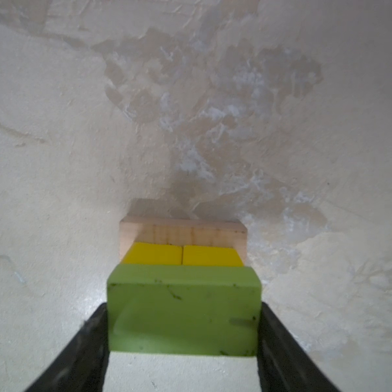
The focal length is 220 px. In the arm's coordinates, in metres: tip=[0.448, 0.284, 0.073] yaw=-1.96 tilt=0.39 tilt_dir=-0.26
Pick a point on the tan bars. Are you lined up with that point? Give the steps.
Tan bars: pixel (183, 232)
Going straight down, the gripper lands at: (179, 319)
Offset right in the picture: about 0.000 m
Offset up in the picture: about 0.026 m
Picture right, in the arm's axes = (cos(yaw), sin(yaw)) = (cos(-1.96), sin(-1.96)) = (-0.379, -0.925)
Picture up, in the arm's axes = (-sin(yaw), cos(yaw)) = (0.925, -0.379)
Move = offset right * picture right + offset up * picture up = 0.000 * (-0.379, -0.925) + 0.026 * (0.925, -0.379) = (0.024, -0.010) m
New position = tip + move = (0.448, 0.284) + (0.024, -0.010) = (0.472, 0.274) m
Distance to move = sqrt(0.024^2 + (-0.010)^2) = 0.026 m
Lined up (within 0.02 m)? 0.026 >= 0.02, so no
